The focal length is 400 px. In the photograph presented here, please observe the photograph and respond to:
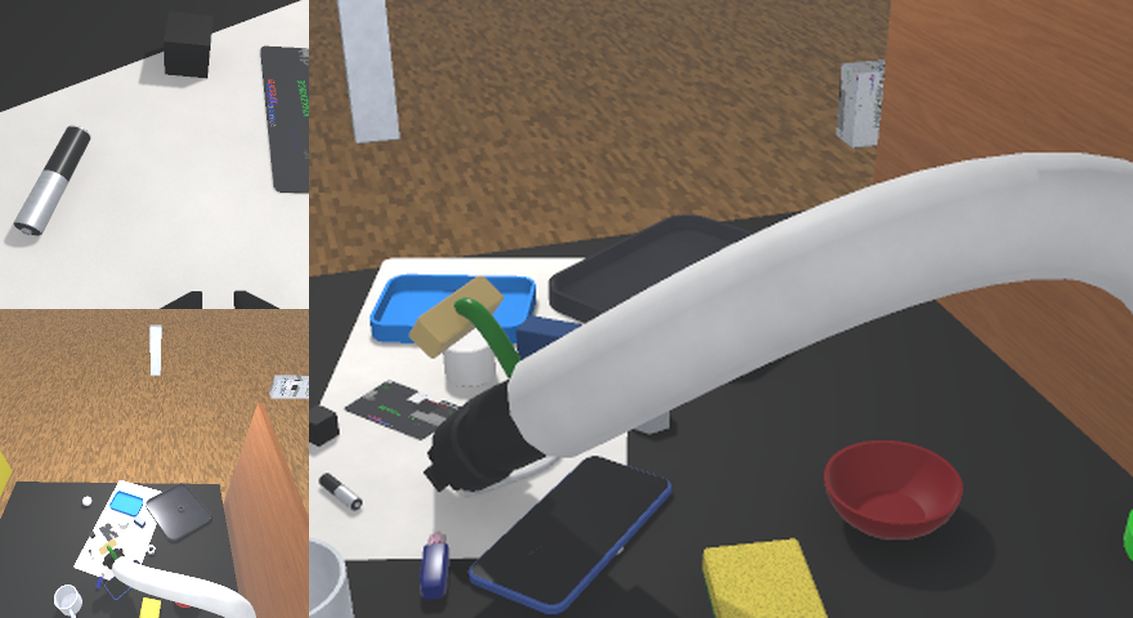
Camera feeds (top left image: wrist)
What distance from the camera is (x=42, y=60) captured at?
20.5 cm

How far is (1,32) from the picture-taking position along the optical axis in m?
0.217

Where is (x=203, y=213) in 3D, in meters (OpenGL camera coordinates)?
(0.019, -0.023, -0.157)

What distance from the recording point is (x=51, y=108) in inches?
7.42

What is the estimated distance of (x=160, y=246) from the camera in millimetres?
151

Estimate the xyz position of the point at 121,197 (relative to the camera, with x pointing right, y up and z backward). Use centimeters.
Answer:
(-1.3, -1.7, -16.3)

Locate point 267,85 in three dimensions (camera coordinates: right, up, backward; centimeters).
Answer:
(5.5, 3.4, -19.0)

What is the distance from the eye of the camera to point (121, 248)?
5.97 inches

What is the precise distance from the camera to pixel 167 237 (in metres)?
0.153

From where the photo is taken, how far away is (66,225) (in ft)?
0.518

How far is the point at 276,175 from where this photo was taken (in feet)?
0.535

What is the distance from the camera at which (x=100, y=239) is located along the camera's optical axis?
15.4 centimetres
